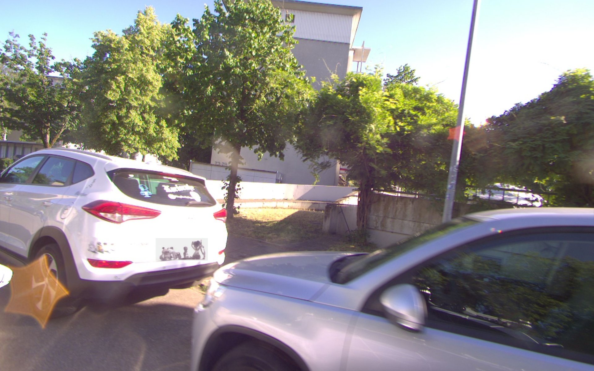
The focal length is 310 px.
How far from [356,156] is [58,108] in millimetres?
28313

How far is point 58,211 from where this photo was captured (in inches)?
116

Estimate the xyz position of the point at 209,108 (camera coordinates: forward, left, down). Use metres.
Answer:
(9.88, 2.87, -2.67)

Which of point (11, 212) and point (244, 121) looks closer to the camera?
point (11, 212)

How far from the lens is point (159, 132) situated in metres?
20.7

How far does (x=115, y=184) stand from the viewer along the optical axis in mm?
2977

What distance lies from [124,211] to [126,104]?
19.2m

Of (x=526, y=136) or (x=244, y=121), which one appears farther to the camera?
(x=244, y=121)

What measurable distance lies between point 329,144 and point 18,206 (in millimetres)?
6761

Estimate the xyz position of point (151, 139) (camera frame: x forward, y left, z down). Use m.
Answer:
(20.39, 9.79, -3.51)

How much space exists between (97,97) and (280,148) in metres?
13.2

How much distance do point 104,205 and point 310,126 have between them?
626 centimetres

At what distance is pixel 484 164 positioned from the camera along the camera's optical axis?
24.2ft

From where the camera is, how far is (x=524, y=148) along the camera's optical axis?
604 cm

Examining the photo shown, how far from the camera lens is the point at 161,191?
3.19 meters

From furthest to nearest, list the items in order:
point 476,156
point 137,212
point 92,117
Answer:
point 92,117, point 476,156, point 137,212

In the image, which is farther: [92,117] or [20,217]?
[92,117]

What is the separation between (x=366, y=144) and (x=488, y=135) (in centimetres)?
296

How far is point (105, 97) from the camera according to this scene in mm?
16470

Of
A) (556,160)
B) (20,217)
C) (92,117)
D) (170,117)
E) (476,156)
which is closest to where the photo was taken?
(20,217)

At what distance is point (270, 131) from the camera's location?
10115 millimetres

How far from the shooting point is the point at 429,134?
7.30 meters

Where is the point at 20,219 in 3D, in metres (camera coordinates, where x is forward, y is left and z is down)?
(3.38, 3.07, 0.28)
